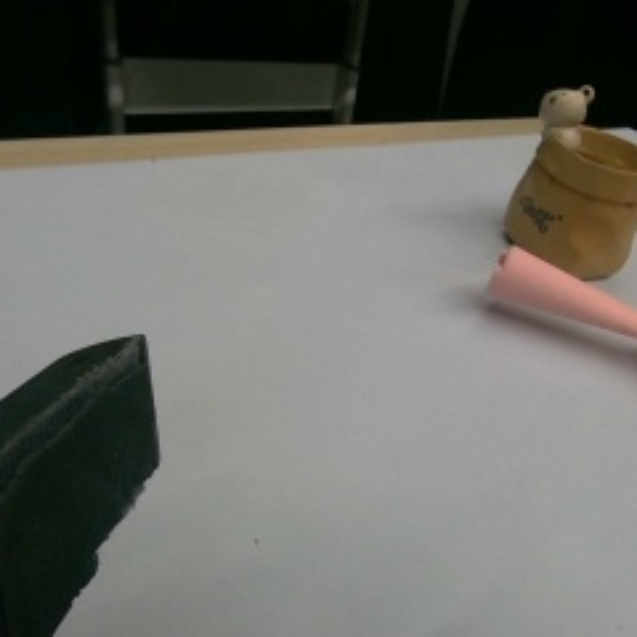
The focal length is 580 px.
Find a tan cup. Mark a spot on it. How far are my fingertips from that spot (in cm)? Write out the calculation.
Where the fingertips would meet: pixel (433, 356), depth ~ 11.4 cm
Tan cup: pixel (585, 192), depth ~ 33.5 cm
Ahead = object depth - fingertip depth = 33.5 - 11.4 = 22.1 cm
Right of the fingertips ~ 10.7 cm
Down from the fingertips ~ -8.1 cm
Total distance = sqrt(ahead**2 + right**2 + down**2) = sqrt(22.1**2 + 10.7**2 + (-8.1)**2) = 25.9 cm
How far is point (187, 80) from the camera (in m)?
1.69
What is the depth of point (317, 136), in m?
0.56
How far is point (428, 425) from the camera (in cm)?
24.8
